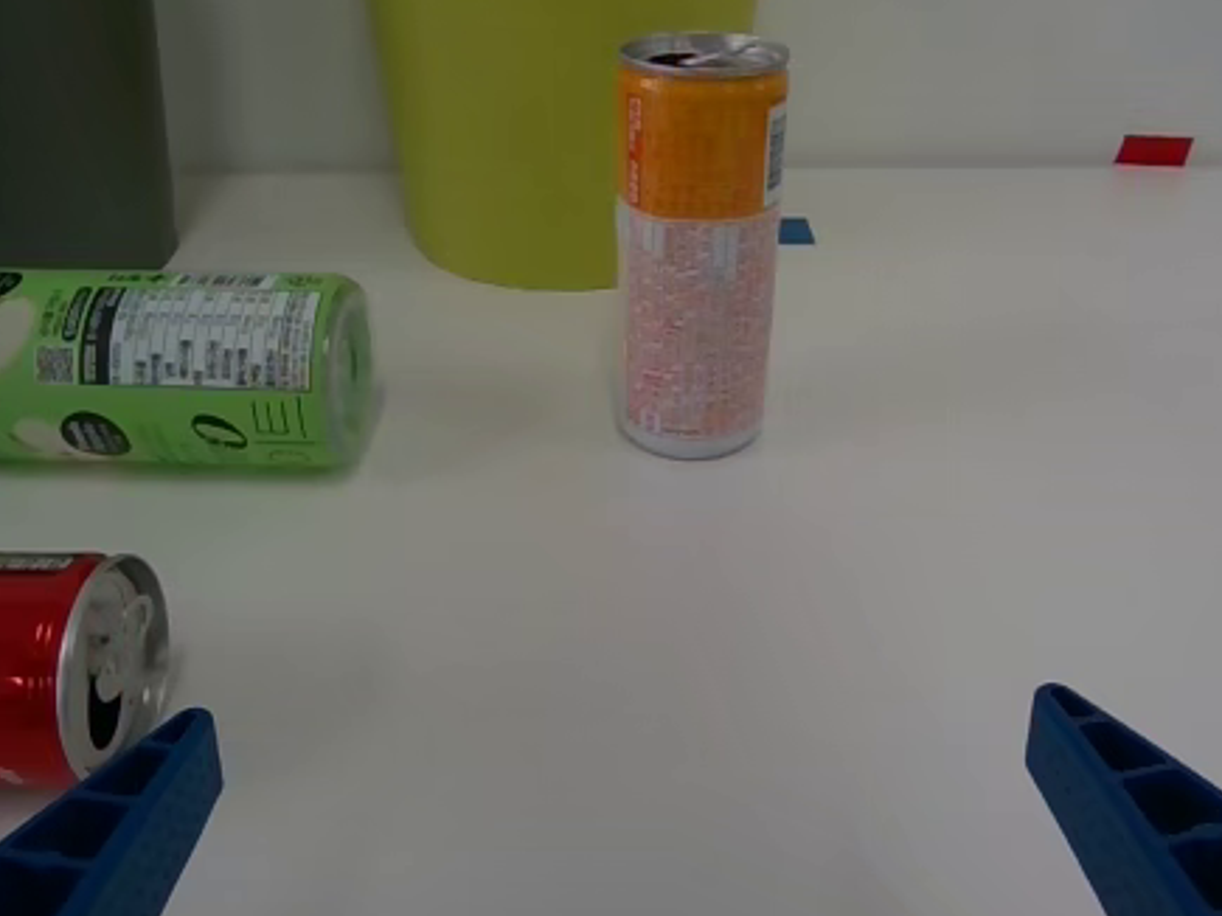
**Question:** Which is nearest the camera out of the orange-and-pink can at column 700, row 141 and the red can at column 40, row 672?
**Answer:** red can

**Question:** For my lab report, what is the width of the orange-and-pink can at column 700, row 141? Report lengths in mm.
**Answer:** 50

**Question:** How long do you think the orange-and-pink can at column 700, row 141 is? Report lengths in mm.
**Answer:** 139

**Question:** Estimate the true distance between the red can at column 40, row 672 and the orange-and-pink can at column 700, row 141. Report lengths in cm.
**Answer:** 21.8

